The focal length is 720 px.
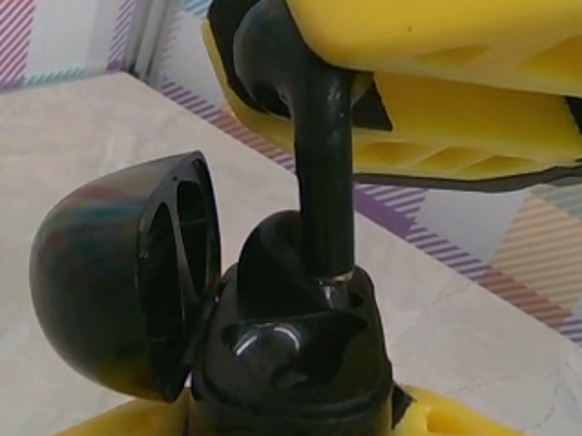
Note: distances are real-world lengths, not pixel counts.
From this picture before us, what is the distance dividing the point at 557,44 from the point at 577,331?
695 millimetres

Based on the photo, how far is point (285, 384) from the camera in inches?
2.58

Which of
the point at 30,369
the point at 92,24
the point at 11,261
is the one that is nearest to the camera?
the point at 30,369

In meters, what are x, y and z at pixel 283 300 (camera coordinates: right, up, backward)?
(-0.001, -0.008, -0.074)

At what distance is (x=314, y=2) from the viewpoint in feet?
0.22

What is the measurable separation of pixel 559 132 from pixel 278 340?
0.211 feet

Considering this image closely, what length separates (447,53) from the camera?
0.07 meters

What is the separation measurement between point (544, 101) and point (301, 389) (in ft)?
0.22

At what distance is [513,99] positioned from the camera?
0.11m

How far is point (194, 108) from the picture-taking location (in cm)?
86.7

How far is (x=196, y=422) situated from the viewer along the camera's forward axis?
0.07 meters

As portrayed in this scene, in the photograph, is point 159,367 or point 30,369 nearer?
point 159,367

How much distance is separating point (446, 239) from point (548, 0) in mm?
705

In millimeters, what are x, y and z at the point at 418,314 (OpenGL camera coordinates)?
(104, -78, -591)

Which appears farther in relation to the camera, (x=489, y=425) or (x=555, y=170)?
(x=555, y=170)

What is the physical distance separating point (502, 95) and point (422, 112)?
0.056 feet

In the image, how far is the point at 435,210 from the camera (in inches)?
29.51

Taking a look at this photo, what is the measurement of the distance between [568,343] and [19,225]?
46.2 centimetres

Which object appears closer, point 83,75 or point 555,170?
point 555,170

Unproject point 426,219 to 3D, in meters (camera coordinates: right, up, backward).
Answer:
(0.142, -0.001, -0.757)

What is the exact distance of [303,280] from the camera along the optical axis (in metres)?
0.08

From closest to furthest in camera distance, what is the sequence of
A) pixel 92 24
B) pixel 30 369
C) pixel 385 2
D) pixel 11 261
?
pixel 385 2
pixel 30 369
pixel 11 261
pixel 92 24

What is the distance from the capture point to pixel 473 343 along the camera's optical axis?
0.58 meters
